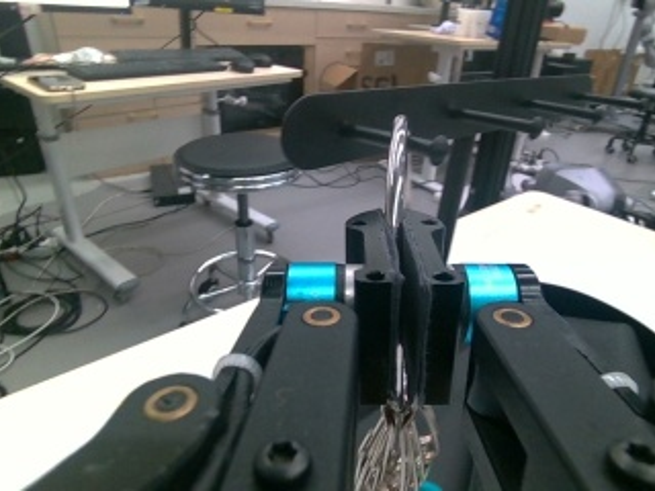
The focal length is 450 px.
Prompt: Find the distance between the black rack bar at (430,115) and the camera. [meters] Answer in JSON.
Response: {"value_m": 0.18}

Prompt: Depth of point (54,183) from the viewer? [meters] Answer in JSON.
Response: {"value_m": 1.44}

Prompt: What's the depth of point (15,273) in this frame? [meters] Answer in JSON.
Response: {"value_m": 1.49}

Prompt: From where this photo was taken, how far away is point (643,174)? [meters] Answer in JSON.
Response: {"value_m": 2.60}

Prompt: Tell me the distance between the camera and point (166,144). [meters] Answer in JSON.
Response: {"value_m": 1.67}

Prompt: Which is farther away in this picture, point (217,76) or point (201,346)? Answer in JSON.
Response: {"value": "point (217,76)"}

Prompt: What's the distance to point (492,322) from the camera position? [meters] Answer in JSON.
Response: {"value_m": 0.07}

